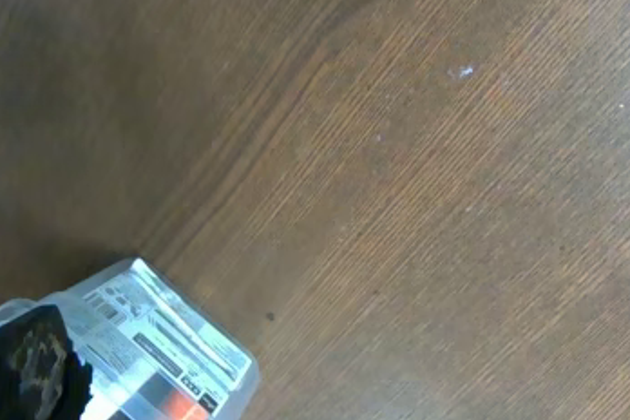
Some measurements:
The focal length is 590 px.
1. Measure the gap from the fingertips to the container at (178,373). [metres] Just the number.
0.237
